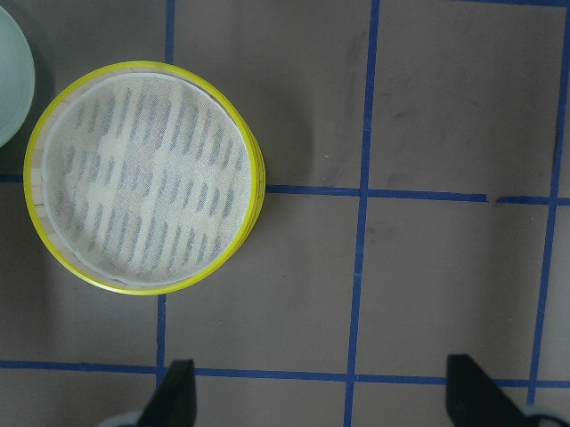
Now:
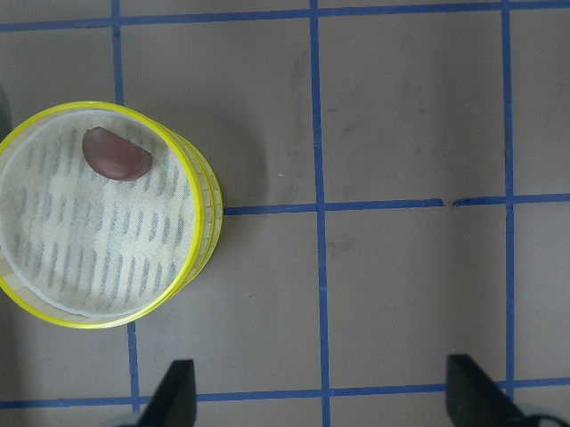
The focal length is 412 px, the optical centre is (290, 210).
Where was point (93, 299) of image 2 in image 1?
[133, 266]
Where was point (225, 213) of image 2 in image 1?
[267, 191]
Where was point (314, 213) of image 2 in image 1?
[357, 198]
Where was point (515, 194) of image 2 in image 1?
[559, 196]
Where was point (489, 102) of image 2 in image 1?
[544, 101]
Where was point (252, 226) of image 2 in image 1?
[293, 206]
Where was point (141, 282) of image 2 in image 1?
[184, 254]
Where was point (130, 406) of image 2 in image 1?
[154, 375]
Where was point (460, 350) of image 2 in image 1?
[487, 347]
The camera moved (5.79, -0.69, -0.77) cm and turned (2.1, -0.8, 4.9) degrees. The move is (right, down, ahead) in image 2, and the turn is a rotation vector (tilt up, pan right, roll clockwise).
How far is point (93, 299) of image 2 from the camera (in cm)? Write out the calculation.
Same point in image 1: (133, 266)
Lens distortion: small
With the camera's turn undone = (133, 266) rotated by (-2.1, 0.8, -4.9) degrees = (145, 294)
Shift in x = 145 - 93 = 52 px
Pixels from centre = 145 - 290 = -145 px
Depth = (focal length * move right - pixels from centre * move ahead) / shift = (412 * 5.79 - (-145) * (-0.77)) / 52 = (2385.48 - 111.65) / 52 = 2273.83 / 52 = 43.7 cm
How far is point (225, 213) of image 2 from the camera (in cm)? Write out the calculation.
Same point in image 1: (267, 191)
Lens distortion: small
With the camera's turn undone = (267, 191) rotated by (-2.1, 0.8, -4.9) degrees = (272, 208)
Shift in x = 272 - 225 = 47 px
Pixels from centre = 272 - 290 = -18 px
Depth = (focal length * move right - pixels from centre * move ahead) / shift = (412 * 5.79 - (-18) * (-0.77)) / 47 = (2385.48 - 13.86) / 47 = 2371.62 / 47 = 50.5 cm
